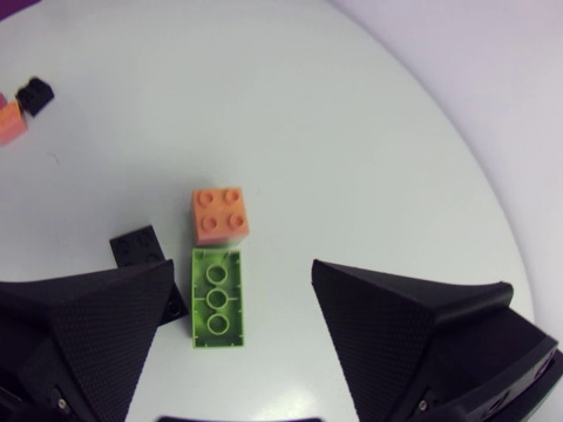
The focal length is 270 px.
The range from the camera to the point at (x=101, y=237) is 15.7 centimeters.
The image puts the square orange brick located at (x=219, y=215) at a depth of 15.6 centimeters.
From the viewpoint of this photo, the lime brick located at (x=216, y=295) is 15.7 centimeters away.
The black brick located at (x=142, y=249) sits 15.0 centimeters from the camera.
